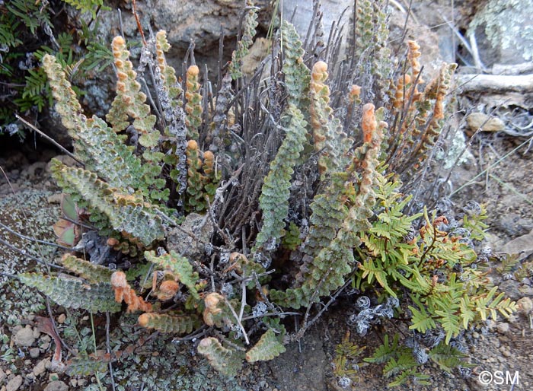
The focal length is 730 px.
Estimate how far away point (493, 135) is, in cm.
54.6
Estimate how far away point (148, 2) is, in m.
0.535
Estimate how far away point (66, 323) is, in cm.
43.7
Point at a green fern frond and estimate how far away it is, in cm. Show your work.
Location: (279, 182)
Edges: (263, 251), (298, 109)
Size in pixels = sqrt((298 - 263)^2 + (251 - 109)^2) = 146 px
Actual size ≈ 8.1 cm
Depth = focal length * actual size / size in pixels = 730 * 8.1 / 146 = 40.5 cm
